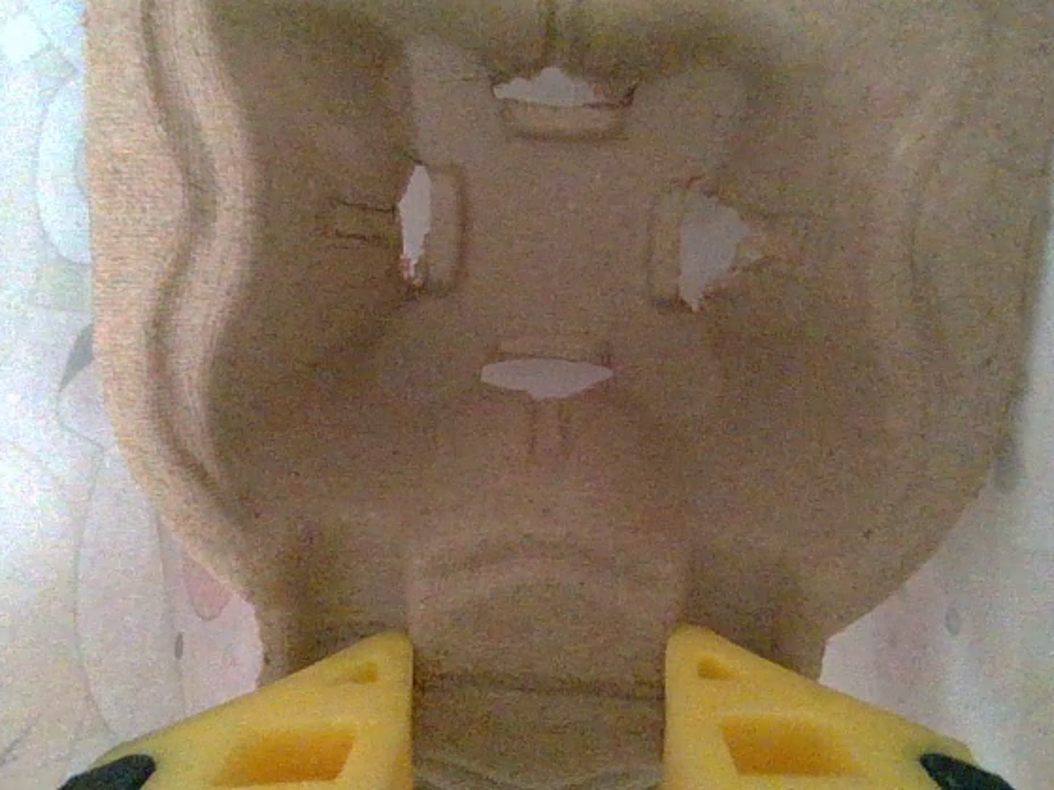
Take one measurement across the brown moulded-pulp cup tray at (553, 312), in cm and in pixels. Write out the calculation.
Actual span ≈ 10.3 cm
Opposite edges: (104, 386), (1017, 386)
Apparent span = 1017 - 104 = 913 px
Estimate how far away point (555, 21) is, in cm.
9.2
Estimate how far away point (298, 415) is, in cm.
9.8
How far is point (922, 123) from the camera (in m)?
0.08
